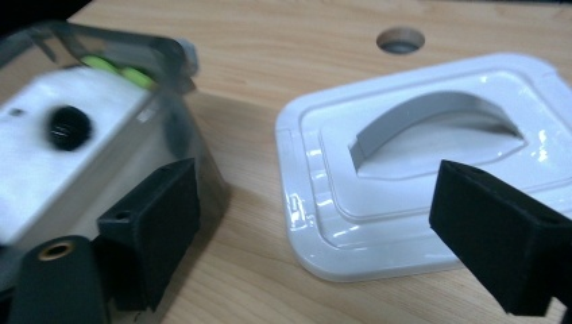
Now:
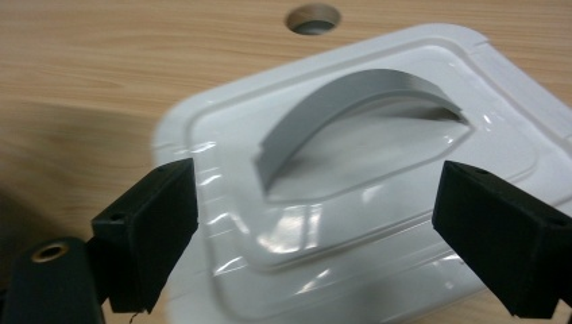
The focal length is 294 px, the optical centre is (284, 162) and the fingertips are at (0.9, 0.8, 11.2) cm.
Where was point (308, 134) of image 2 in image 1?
[393, 134]
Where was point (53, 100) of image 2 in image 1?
[198, 89]
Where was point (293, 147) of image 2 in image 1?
[381, 142]
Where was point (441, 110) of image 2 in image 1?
[501, 126]
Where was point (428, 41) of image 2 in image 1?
[501, 68]
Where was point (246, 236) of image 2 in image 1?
[340, 197]
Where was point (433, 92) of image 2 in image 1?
[497, 112]
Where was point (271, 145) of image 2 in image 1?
[364, 138]
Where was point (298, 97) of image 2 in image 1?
[386, 105]
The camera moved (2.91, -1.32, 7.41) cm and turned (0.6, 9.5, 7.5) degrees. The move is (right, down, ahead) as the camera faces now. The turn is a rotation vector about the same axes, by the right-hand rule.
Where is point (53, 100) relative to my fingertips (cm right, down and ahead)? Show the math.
In image 1: (198, 89)
Lens distortion: small
Corrected for the turn = (198, 89) rotated by (-0.6, -9.5, -7.5) degrees = (133, 103)
Parallax in x = 133 - 53 = 80 px
Pixels from centre = 133 - 284 = -151 px
Depth = (focal length * move right - pixels from centre * move ahead) / parallax = (294 * 2.91 - (-151) * 7.41) / 80 = (855.54 - (-1118.91)) / 80 = 1974.45 / 80 = 24.7 cm
Right of the camera: about -19.7 cm
Down from the camera: about -5.3 cm
From the fingertips = (right, down, depth) - fingertips = (-19.7, -5.3, 24.7) - (0.9, 0.8, 11.2) = (-20.6, -6.1, 13.5) cm
If I closed now, would that point be between the fingertips? no
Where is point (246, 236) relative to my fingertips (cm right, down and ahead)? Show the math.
In image 1: (340, 197)
Lens distortion: small
Corrected for the turn = (340, 197) rotated by (-0.6, -9.5, -7.5) degrees = (295, 195)
Parallax in x = 295 - 246 = 49 px
Pixels from centre = 295 - 284 = 11 px
Depth = (focal length * move right - pixels from centre * move ahead) / parallax = (294 * 2.91 - 11 * 7.41) / 49 = (855.54 - 81.51) / 49 = 774.03 / 49 = 15.8 cm
Right of the camera = (x - centre x) * depth / focal length = (246 - 284) * 15.8 / 294 = -2.0 cm
Down from the camera = (y - centre y) * depth / focal length = (236 - 162) * 15.8 / 294 = 4.0 cm
From the fingertips = (right, down, depth) - fingertips = (-2.0, 4.0, 15.8) - (0.9, 0.8, 11.2) = (-2.9, 3.2, 4.6) cm
If I closed now, would that point be between the fingertips? no
